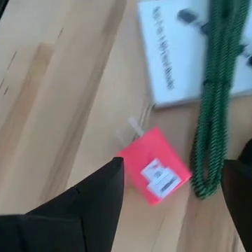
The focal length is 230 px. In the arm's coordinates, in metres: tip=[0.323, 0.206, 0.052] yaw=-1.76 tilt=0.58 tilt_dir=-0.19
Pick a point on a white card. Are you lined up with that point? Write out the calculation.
White card: pixel (181, 61)
Where the gripper would land: (172, 168)
Gap right in the image ≈ 0.008 m
Gap up in the image ≈ 0.078 m
Image right, in the arm's axes = (cos(yaw), sin(yaw)) = (cos(-1.76), sin(-1.76)) = (-0.188, -0.982)
Image up, in the arm's axes = (-sin(yaw), cos(yaw)) = (0.982, -0.188)
Move = gap right · image right + gap up · image up = 0.008 · (-0.188, -0.982) + 0.078 · (0.982, -0.188) = (0.075, -0.023) m
Goal = tip + move = (0.323, 0.206) + (0.075, -0.023) = (0.398, 0.183) m
Length of the move = √(0.075² + (-0.023)²) = 0.078 m
Lined up (within 0.02 m)? 0.078 ≥ 0.02, so no
